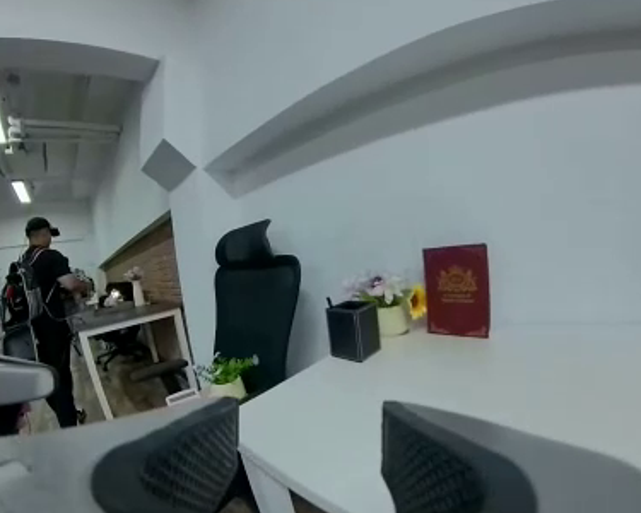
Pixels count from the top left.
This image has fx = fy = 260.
Operator: Which of the two, the spot at <151, 132> or the spot at <527, 110>, is further from the camera? Reply in plain English.
Robot: The spot at <151, 132> is the farther one.
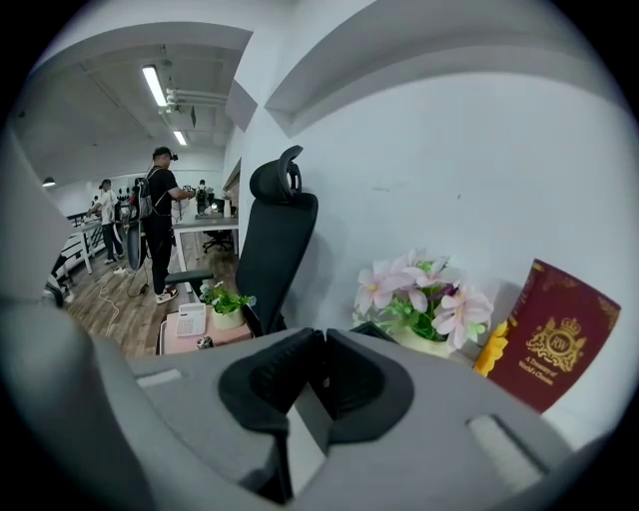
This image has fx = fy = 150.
Operator: Which of the two, the spot at <295, 200> or the spot at <227, 272>, is further from the camera? Reply in plain English.
Robot: The spot at <227, 272> is the farther one.
